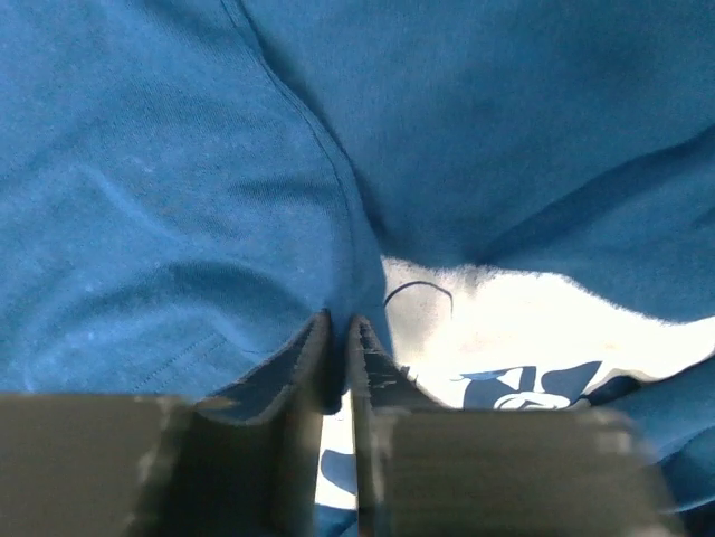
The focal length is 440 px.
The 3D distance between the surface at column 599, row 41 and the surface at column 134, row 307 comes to 18.5 cm.
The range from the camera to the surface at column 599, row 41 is 12.3 cm.
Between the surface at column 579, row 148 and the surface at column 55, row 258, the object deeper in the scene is the surface at column 55, row 258.
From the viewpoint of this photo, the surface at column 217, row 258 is 16.2 cm away.
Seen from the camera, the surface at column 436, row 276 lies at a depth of 16.2 cm.
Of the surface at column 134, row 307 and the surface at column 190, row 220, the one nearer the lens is the surface at column 190, row 220.
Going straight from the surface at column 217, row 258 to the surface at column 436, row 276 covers 8.1 cm.
